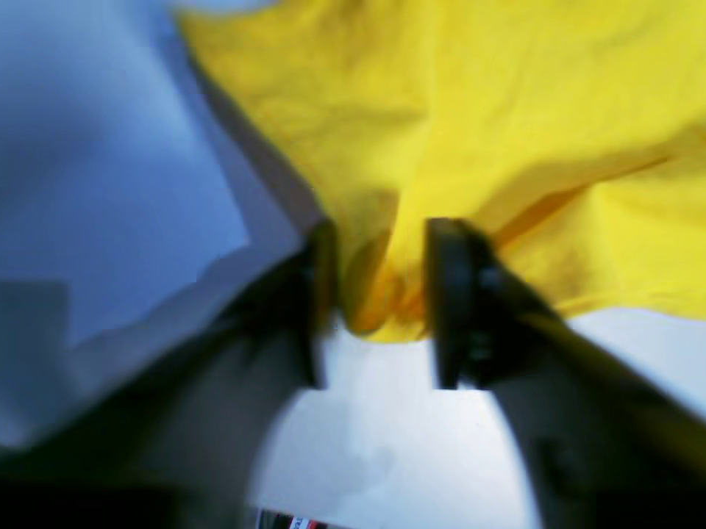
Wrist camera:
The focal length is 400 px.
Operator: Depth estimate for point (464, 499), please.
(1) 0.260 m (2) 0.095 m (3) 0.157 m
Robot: (3) 0.157 m
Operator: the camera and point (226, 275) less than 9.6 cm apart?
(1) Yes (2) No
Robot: (2) No
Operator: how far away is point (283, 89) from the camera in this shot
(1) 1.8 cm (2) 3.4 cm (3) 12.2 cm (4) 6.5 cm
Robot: (3) 12.2 cm
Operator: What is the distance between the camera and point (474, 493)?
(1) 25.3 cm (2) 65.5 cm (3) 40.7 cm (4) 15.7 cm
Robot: (4) 15.7 cm
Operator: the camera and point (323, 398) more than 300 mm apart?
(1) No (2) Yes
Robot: (1) No
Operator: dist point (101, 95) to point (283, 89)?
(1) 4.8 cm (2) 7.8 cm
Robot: (1) 4.8 cm
